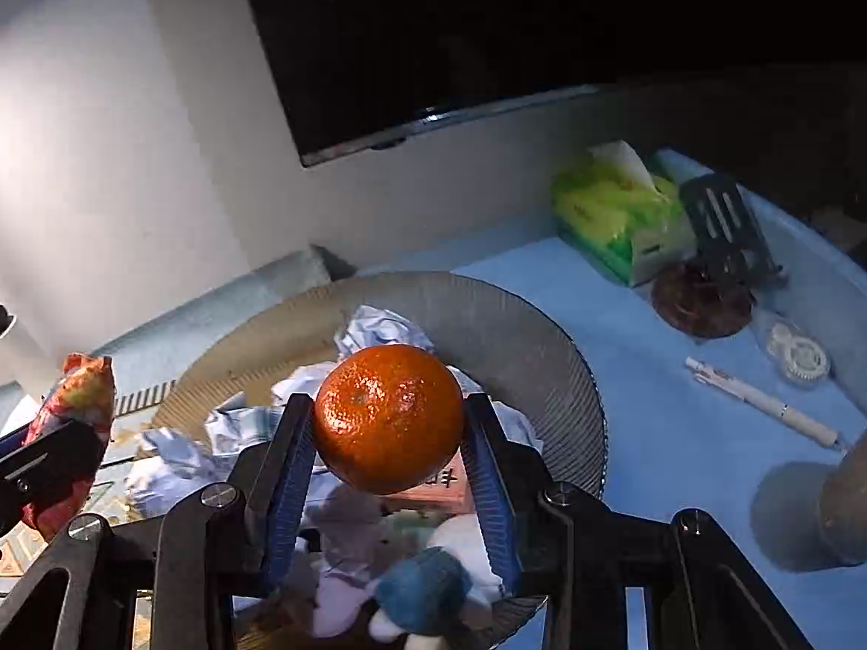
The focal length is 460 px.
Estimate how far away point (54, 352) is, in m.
0.455
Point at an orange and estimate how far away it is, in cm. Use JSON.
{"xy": [388, 421], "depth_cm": 10.8}
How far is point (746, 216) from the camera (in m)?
0.278
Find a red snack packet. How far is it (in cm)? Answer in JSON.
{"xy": [82, 398], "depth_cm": 14.7}
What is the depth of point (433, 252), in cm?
47.8
